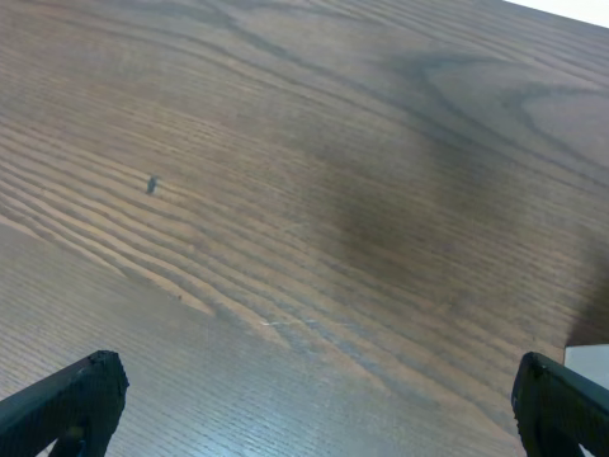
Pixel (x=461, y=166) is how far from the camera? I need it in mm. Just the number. 321
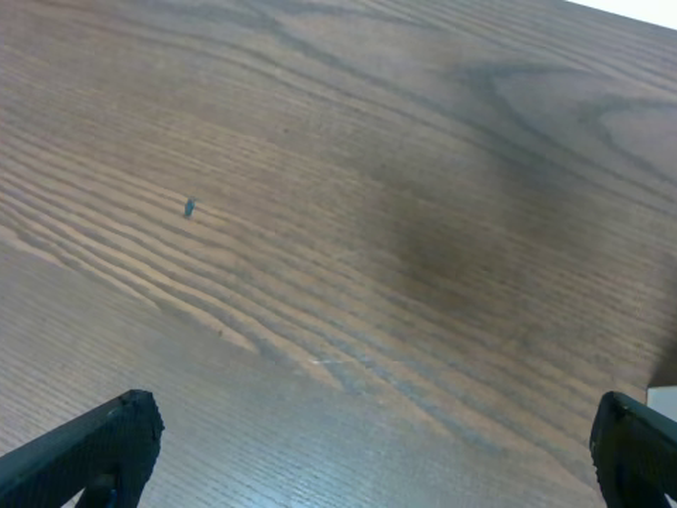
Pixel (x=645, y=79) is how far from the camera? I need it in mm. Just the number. 333
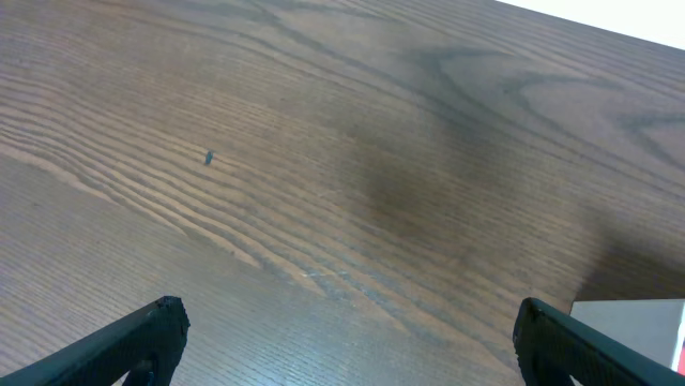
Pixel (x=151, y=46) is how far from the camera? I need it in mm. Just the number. 376
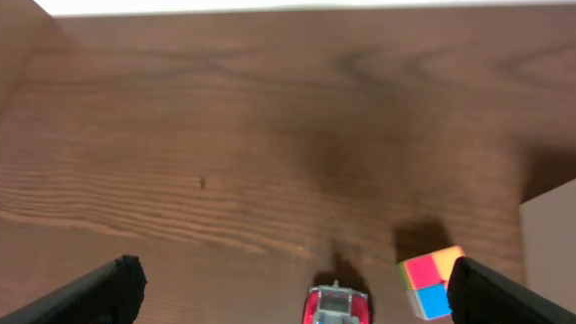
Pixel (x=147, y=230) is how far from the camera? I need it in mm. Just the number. 390
